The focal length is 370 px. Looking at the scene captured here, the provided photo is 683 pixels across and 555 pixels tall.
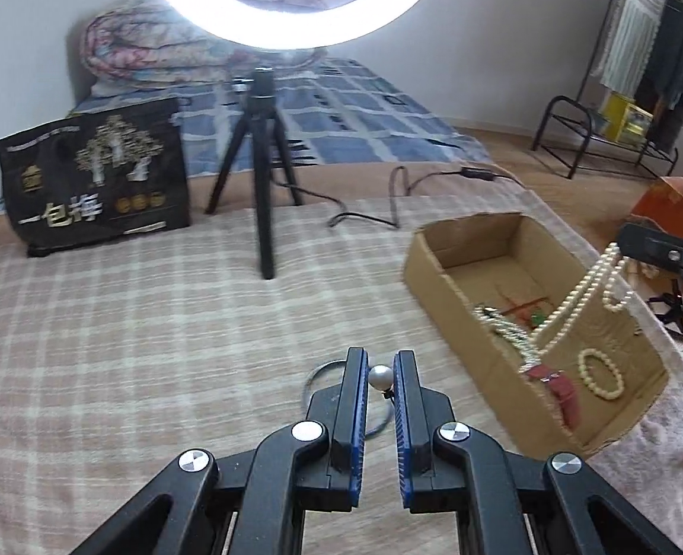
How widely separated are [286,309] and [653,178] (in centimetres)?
318.6

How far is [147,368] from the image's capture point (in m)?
0.26

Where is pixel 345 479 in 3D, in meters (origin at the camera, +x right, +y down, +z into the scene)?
(0.000, 0.043, 0.070)

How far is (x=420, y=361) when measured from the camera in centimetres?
30.4

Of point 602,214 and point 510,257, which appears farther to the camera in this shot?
point 602,214

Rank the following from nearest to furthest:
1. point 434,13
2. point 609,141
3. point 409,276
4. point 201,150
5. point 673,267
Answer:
point 673,267
point 409,276
point 201,150
point 434,13
point 609,141

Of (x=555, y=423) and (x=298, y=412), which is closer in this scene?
(x=555, y=423)

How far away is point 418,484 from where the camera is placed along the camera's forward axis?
0.07 metres

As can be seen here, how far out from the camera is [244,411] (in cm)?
25.3

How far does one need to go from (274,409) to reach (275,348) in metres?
0.06

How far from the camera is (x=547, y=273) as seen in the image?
1.230 feet

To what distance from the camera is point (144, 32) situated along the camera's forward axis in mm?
700

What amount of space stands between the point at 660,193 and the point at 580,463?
5.819ft

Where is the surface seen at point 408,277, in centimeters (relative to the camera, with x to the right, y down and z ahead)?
(6.7, 0.0, 36.3)

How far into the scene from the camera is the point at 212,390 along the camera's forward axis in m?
0.26

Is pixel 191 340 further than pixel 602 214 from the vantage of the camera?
No

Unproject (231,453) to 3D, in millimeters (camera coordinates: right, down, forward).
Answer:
(-79, 122, 227)

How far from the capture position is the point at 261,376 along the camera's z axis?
0.906ft

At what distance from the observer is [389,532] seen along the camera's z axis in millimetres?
196

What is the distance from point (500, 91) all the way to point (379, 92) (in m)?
1.13

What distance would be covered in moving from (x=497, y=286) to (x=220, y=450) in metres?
0.32

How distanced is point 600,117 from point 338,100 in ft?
5.26

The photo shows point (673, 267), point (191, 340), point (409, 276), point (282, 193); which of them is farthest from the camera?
point (282, 193)
